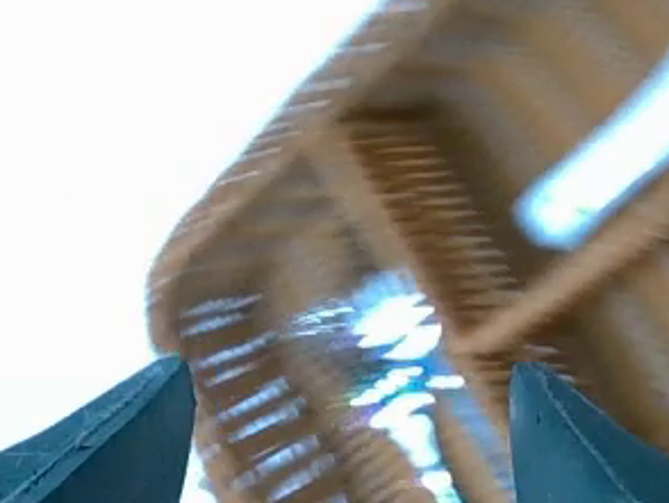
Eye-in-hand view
### Please tell me the depth of the spot at pixel [353, 363] as seen from the camera.
1) 0.67 meters
2) 0.36 meters
3) 0.10 meters
4) 0.19 meters
2

### Please tell me the depth of the spot at pixel [649, 490] as seen from the camera.
1) 0.04 meters
2) 0.09 meters
2

### When you look at this photo, can you tell me which of the two, the spot at pixel [654, 324] or the spot at pixel [433, 406], is positioned farther away from the camera that took it?
1) the spot at pixel [654, 324]
2) the spot at pixel [433, 406]
2

### Tell me how far it is between the spot at pixel [654, 324] and the spot at pixel [649, 490].
1) 0.21 meters
2) 0.90 meters
3) 0.43 meters
1

### From the camera's viewpoint, is the spot at pixel [190, 349] closer in than the spot at pixel [174, 201]?
1) No
2) Yes
2

### From this vantage point, how far off is the spot at pixel [228, 130]?
1) 0.11 meters
2) 0.41 meters
3) 0.22 meters
2

### distance from the spot at pixel [174, 201] to the spot at pixel [190, 349]?
1) 0.18 meters
2) 0.03 meters
3) 0.10 meters
4) 0.06 meters
3

### How far are the spot at pixel [353, 363] and the spot at pixel [433, 406] from each other (meters)? A rough figure will do.
0.04 meters

